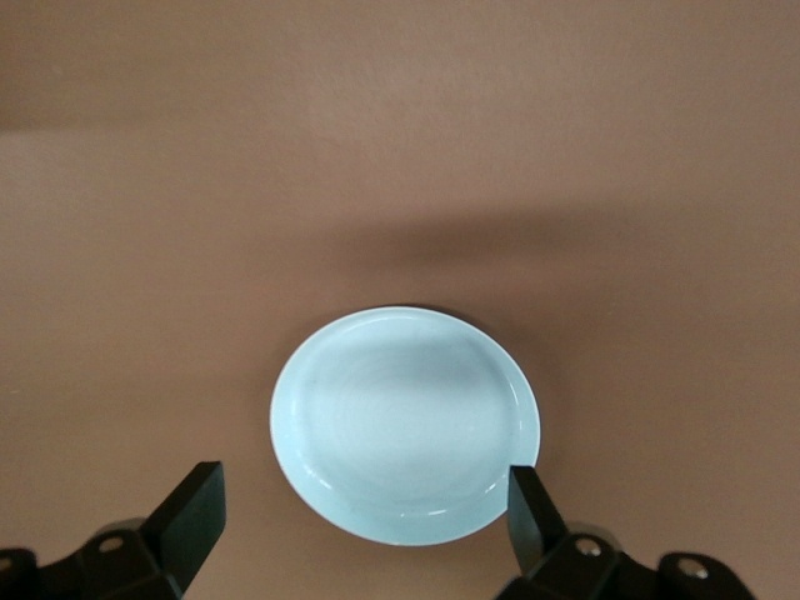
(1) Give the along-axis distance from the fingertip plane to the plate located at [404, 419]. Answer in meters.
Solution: 0.176
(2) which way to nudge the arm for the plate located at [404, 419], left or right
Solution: right
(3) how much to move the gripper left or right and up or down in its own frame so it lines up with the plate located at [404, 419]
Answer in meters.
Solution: right 0.013; down 0.044
